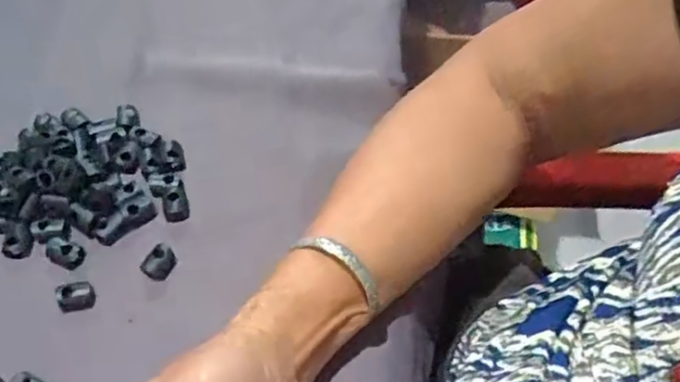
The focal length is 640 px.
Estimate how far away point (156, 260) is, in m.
0.362
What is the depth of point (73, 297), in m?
0.359
